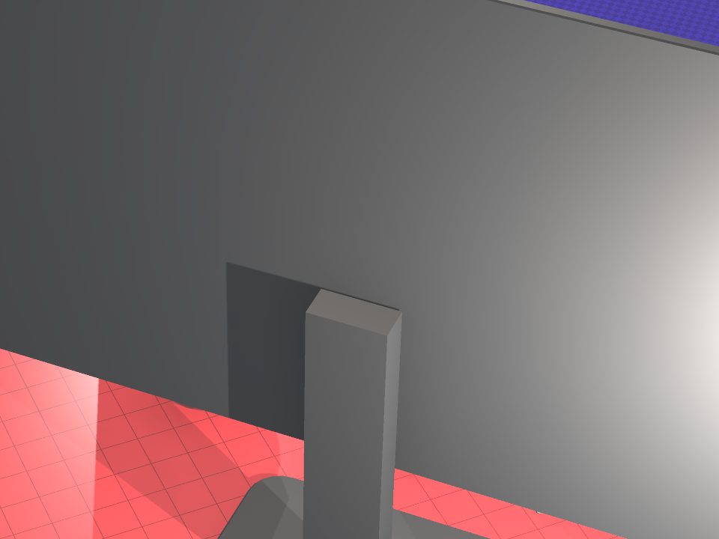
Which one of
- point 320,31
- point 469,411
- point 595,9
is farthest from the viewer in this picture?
point 595,9

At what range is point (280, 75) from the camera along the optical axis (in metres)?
1.330

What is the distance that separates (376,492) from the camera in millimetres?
1473

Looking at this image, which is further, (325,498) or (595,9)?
(595,9)

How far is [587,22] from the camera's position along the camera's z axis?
4.019 ft

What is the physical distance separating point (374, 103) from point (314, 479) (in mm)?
296

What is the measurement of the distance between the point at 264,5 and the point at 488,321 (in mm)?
242

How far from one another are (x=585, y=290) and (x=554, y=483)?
0.164 meters

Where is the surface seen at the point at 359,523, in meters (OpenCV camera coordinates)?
(0.000, 0.170, 1.498)

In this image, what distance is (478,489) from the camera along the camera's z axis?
1473 millimetres

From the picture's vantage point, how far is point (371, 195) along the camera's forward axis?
1.358 m

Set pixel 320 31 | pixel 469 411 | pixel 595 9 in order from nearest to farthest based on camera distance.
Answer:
pixel 320 31 → pixel 469 411 → pixel 595 9

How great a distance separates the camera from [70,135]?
1.426 metres

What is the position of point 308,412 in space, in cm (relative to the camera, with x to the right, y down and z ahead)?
(-3.3, 9.3, 145.3)

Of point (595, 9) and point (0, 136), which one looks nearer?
point (0, 136)

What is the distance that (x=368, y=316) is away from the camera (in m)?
1.399

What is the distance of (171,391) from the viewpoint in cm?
153.2

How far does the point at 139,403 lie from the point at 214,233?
13.70 inches

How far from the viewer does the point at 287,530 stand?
1627 mm

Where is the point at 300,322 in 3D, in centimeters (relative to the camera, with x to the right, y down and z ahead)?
(-3.8, 3.4, 144.5)

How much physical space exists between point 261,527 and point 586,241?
42.7 centimetres

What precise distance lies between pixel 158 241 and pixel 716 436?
37.7 centimetres

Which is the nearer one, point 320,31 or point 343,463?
point 320,31
